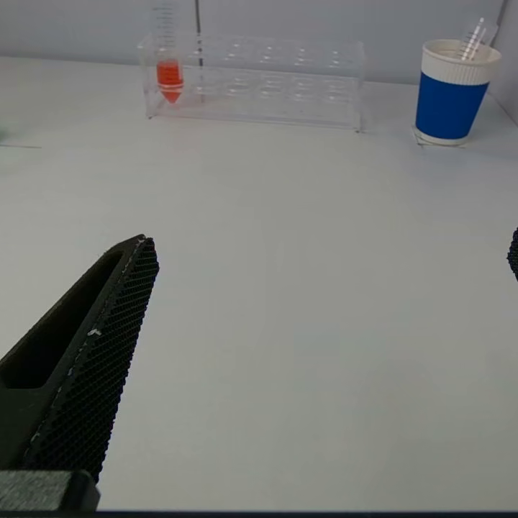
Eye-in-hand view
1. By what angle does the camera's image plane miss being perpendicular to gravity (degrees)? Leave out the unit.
51
